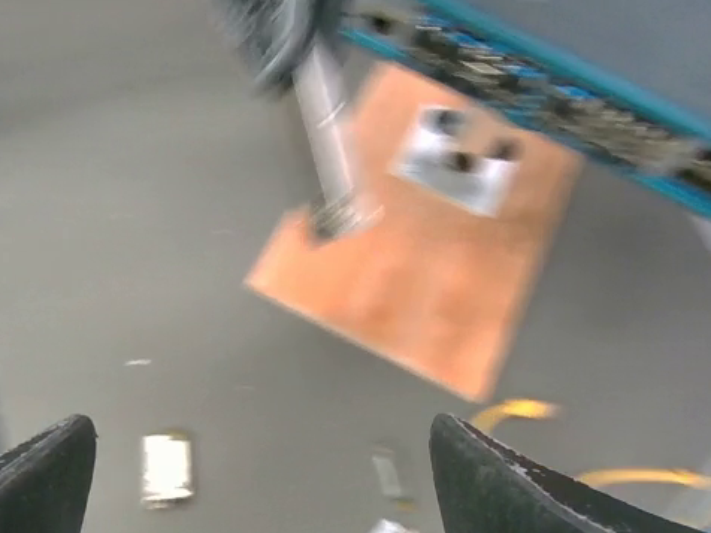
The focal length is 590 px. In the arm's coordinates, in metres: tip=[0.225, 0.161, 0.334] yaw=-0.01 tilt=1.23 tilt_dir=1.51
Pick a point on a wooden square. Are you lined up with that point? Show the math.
Wooden square: at (429, 287)
Going straight down, the gripper lands at: (209, 523)
Error right in the picture ~ 0.188 m
Error up in the picture ~ 0.204 m
Picture right, in the arm's axes = (cos(yaw), sin(yaw)) = (cos(-0.01), sin(-0.01)) = (1.000, -0.010)
Picture up, in the arm's axes = (-sin(yaw), cos(yaw)) = (0.010, 1.000)
Move = error right * picture right + error up * picture up = 0.188 * (1.000, -0.010) + 0.204 * (0.010, 1.000) = (0.190, 0.202) m
Target = tip + move = (0.225, 0.161) + (0.190, 0.202) = (0.415, 0.363) m
Distance to move = sqrt(0.190**2 + 0.202**2) = 0.277 m
Lined up (within 0.02 m)? 0.277 >= 0.02, so no
